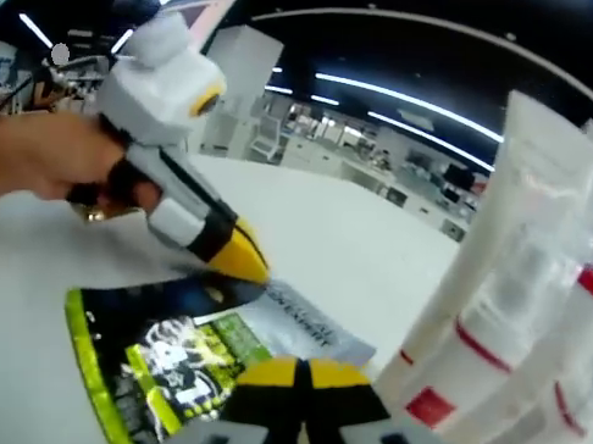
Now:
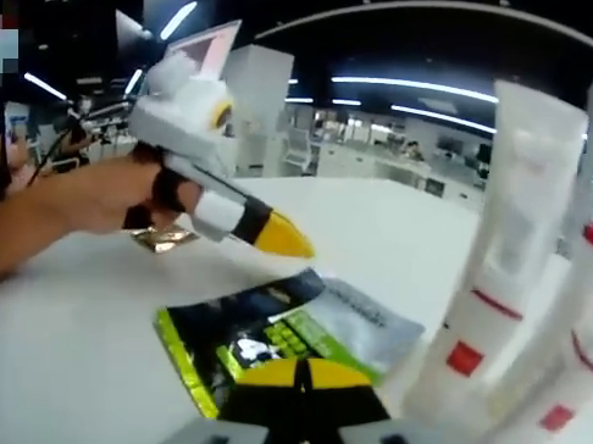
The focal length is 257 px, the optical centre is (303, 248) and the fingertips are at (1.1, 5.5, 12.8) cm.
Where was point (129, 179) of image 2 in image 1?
[88, 154]
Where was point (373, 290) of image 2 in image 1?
[324, 302]
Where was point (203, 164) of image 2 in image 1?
[172, 150]
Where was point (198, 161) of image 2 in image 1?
[167, 147]
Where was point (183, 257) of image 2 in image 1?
[116, 232]
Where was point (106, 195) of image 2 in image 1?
[60, 162]
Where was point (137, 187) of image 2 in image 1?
[93, 165]
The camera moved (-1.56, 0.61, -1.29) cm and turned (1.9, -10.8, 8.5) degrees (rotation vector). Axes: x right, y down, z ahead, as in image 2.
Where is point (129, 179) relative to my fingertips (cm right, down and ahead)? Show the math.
Match in image 1: (88, 154)
Lens distortion: too large to triangulate
Depth by eye ≈ 14.3 cm
Right of the camera ≈ -11.9 cm
Down from the camera ≈ -4.7 cm
From the fingertips = (right, down, depth) - fingertips = (-11.9, -4.7, 14.3) - (1.1, 5.5, 12.8) = (-13.0, -10.2, 1.5) cm
If I closed now, would that point be between the fingertips? no
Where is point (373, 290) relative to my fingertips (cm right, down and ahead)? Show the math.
Match in image 1: (324, 302)
Lens distortion: too large to triangulate
Depth by eye ≈ 24.0 cm
Right of the camera ≈ 6.9 cm
Down from the camera ≈ 4.1 cm
From the fingertips = (right, down, depth) - fingertips = (6.9, 4.1, 24.0) - (1.1, 5.5, 12.8) = (5.8, -1.4, 11.2) cm
If I closed now, would that point be between the fingertips? no
